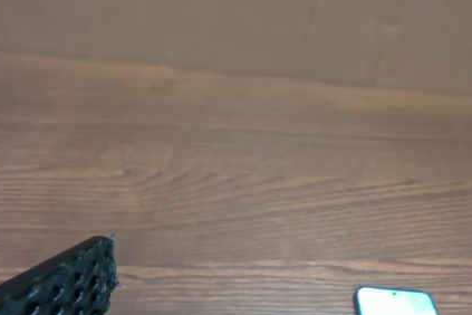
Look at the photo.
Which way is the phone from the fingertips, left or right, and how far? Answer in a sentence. Lining my fingers up with the phone takes a sideways move of 0.095 meters to the right.
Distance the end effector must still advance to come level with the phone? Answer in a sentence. The forward offset of the phone from the gripper's fingertips along the gripper's axis is 0.155 meters.
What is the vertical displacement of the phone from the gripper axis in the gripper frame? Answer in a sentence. From the hand camera's perspective, the phone is offset from the gripper centerline by 0.223 meters down.
